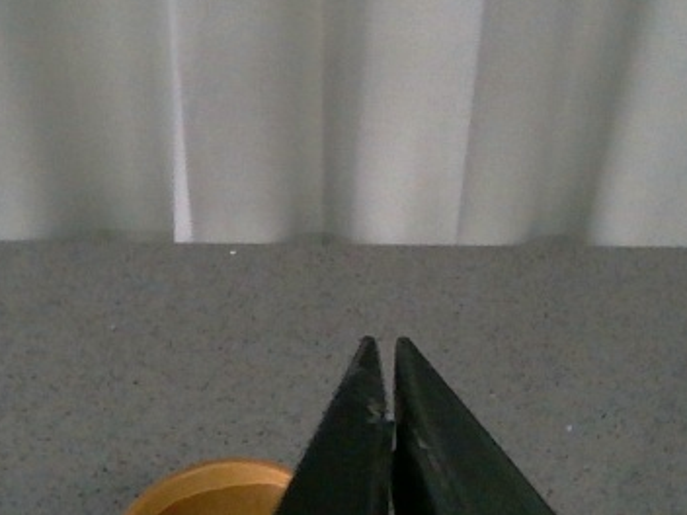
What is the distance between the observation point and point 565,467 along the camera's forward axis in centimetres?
46.3

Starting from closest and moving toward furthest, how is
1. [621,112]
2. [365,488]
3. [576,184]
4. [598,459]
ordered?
[365,488]
[598,459]
[621,112]
[576,184]

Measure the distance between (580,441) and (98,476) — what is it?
0.918 ft

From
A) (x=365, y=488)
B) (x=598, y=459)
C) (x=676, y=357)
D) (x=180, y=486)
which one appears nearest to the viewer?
(x=365, y=488)

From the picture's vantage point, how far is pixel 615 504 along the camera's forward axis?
1.461 feet

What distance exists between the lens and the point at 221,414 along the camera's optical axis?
48.0cm

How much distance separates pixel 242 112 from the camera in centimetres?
54.8

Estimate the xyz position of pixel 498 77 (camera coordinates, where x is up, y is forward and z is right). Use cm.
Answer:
(12.6, 53.9, 10.8)

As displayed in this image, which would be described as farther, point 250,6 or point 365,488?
point 250,6

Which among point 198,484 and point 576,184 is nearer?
point 198,484

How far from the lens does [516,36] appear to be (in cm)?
52.4

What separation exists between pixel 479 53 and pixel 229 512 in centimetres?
35.1

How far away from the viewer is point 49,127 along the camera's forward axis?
1.866ft

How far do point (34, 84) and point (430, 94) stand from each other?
28.5cm

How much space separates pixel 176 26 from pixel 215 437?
0.261 m

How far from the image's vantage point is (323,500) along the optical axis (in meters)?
0.073

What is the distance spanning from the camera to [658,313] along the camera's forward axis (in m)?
0.575

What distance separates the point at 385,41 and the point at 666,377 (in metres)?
0.290

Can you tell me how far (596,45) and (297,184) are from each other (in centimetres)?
24.3

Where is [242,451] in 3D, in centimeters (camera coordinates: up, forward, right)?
(-11.1, 45.8, -5.9)

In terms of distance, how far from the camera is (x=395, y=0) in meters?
0.509

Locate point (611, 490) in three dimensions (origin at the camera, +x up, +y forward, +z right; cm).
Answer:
(-12.9, 45.2, 14.8)

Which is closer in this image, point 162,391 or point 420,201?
point 162,391
